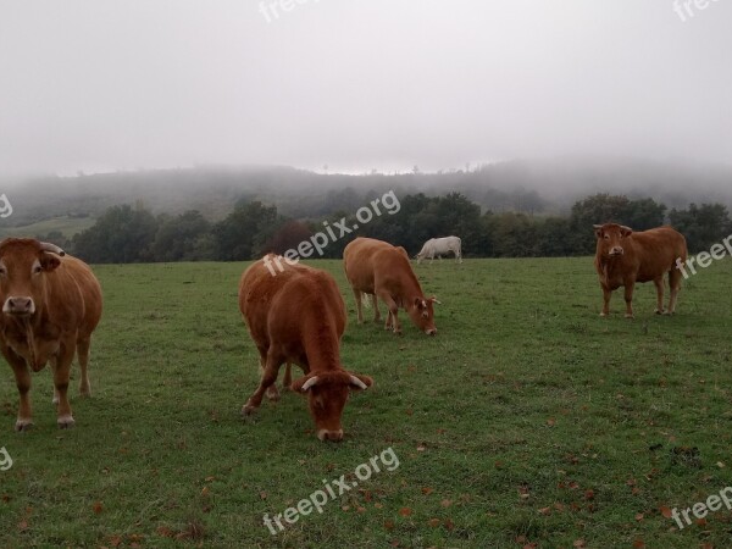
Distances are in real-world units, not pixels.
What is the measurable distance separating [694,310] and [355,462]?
13.7 metres

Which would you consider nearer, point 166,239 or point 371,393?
point 371,393

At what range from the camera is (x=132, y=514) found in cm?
610

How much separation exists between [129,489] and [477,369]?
645cm

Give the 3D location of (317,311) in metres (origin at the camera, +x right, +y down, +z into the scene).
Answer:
(-0.66, 0.51, 8.70)

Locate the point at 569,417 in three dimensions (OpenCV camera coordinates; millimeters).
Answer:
(2776, 1960, 8674)

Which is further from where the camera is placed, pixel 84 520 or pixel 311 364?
pixel 311 364

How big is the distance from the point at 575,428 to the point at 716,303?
42.1 ft

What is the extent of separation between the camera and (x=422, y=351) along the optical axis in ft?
41.7

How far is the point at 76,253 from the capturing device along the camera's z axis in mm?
65962

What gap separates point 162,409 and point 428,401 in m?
4.00

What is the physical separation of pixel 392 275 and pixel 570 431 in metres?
7.45

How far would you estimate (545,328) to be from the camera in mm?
14745

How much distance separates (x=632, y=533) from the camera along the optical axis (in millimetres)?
5794

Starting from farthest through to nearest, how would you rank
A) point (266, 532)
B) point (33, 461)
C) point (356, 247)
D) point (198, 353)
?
1. point (356, 247)
2. point (198, 353)
3. point (33, 461)
4. point (266, 532)

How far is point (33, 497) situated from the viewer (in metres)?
6.47

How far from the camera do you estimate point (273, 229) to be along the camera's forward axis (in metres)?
60.9

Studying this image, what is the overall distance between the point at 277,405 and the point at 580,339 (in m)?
7.15

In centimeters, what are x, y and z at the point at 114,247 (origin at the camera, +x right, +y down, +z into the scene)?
(-2744, -299, 6850)

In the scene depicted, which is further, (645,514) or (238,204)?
(238,204)

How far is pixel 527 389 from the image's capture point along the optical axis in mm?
9991

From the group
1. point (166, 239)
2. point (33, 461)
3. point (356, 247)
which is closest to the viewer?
point (33, 461)

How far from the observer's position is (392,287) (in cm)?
1508
